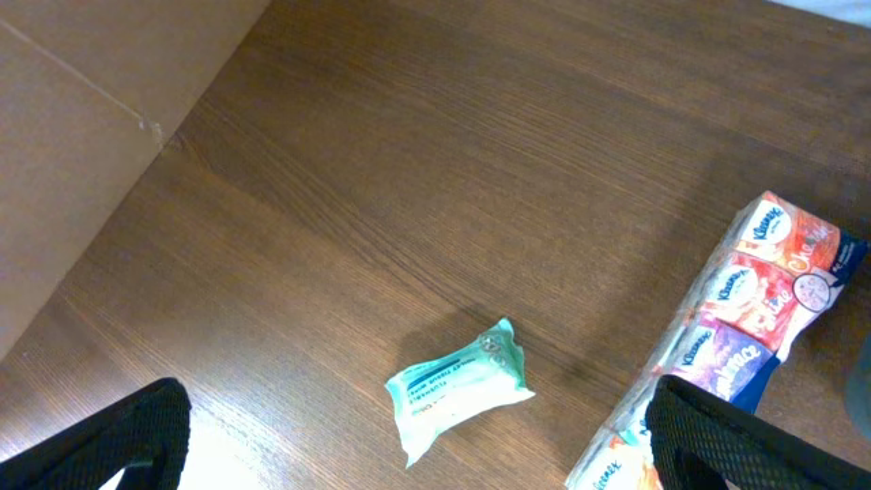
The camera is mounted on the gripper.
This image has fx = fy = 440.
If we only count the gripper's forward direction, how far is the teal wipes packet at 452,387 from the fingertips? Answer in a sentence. Measured along the approach axis, the fingertips are short of the teal wipes packet at 452,387 by 19.0 cm.
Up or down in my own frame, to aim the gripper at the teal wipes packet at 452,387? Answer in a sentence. In the gripper frame, pointing straight at the teal wipes packet at 452,387 requires the gripper to move down.
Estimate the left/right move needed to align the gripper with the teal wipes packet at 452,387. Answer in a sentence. In the left-right direction, the teal wipes packet at 452,387 is displaced from the claw by 1.3 cm to the right.
